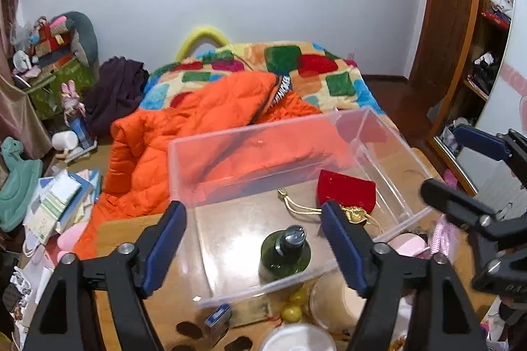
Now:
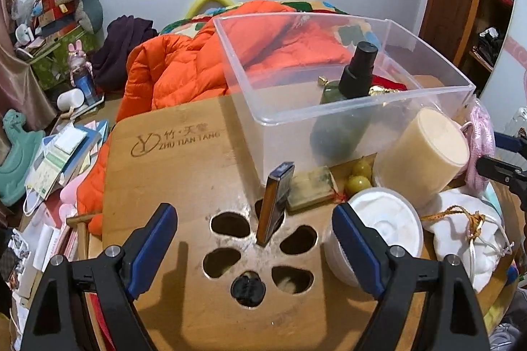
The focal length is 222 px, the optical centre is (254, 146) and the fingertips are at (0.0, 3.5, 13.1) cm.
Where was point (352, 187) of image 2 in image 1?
[284, 314]
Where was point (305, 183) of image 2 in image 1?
[244, 310]
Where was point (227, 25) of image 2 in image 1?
[180, 150]
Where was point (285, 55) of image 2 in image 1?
[253, 151]
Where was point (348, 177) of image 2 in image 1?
[285, 302]
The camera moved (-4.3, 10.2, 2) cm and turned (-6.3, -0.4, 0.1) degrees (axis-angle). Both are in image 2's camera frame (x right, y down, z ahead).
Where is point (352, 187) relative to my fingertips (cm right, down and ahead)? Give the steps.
In image 1: (284, 314)
Lens distortion: too large to triangulate
Depth ≈ 14.8 cm
Right of the camera ≈ 7.1 cm
Down from the camera ≈ 3.0 cm
Offset = (right, down, depth) − fingertips = (7.1, 3.0, 14.8) − (0.0, 3.5, 13.1) = (7.1, -0.5, 1.7) cm
Is that point where the fingertips would close? no
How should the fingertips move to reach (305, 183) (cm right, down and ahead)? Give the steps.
In image 1: (244, 310)
Lens distortion: too large to triangulate
Depth ≈ 15.3 cm
Right of the camera = (x − centre x) × depth / focal length = (305 − 254) × 15.3 / 222 = 3.5 cm
Down from the camera = (y − centre y) × depth / focal length = (183 − 146) × 15.3 / 222 = 2.6 cm
Offset = (right, down, depth) − fingertips = (3.5, 2.6, 15.3) − (0.0, 3.5, 13.1) = (3.5, -0.9, 2.2) cm
Is that point where the fingertips would close? no
